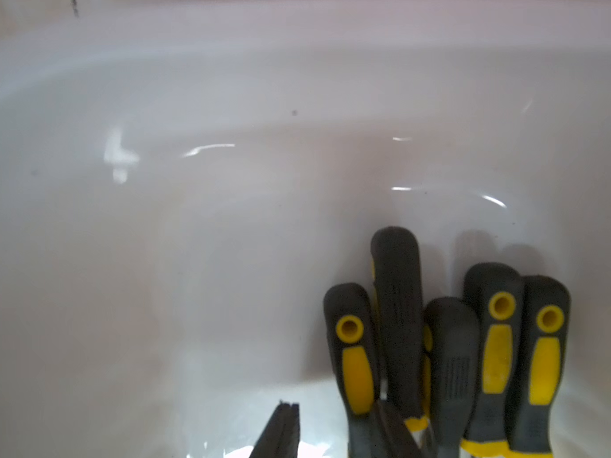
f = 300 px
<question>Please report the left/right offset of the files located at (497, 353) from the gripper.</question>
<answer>To line the gripper up with the files located at (497, 353), it needs to move 5.4 centimeters to the right.</answer>
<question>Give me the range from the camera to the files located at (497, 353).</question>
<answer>The estimated depth of the files located at (497, 353) from the camera is 9.7 centimeters.</answer>
